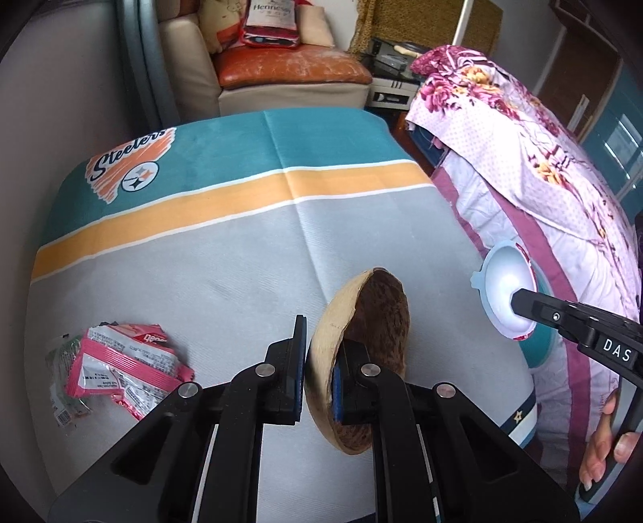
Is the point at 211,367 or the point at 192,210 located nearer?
the point at 211,367

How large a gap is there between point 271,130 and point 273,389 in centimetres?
34.6

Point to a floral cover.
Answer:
(523, 161)

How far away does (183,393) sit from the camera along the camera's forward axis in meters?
0.063

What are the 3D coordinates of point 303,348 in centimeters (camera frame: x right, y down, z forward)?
(-0.5, 3.5, 9.5)

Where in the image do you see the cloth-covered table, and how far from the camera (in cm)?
(225,258), 21.9 cm

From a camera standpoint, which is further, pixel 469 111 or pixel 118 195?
pixel 469 111

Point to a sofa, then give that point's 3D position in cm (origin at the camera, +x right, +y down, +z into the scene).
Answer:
[281,77], at (-12.2, -68.9, 72.9)

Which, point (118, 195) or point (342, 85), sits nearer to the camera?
point (118, 195)

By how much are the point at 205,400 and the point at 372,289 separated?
4.02 inches

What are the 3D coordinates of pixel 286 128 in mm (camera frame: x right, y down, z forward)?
(-42, -198, 330)

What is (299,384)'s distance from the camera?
77mm

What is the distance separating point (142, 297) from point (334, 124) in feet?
1.183

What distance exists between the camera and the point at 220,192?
10.10 inches

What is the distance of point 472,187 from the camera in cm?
50.6

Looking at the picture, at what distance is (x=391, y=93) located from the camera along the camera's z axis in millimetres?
1146

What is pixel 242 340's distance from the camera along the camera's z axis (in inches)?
7.32

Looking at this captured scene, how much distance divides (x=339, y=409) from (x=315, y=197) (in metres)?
0.230

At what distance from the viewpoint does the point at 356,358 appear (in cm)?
8.6

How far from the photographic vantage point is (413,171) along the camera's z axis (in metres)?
0.316
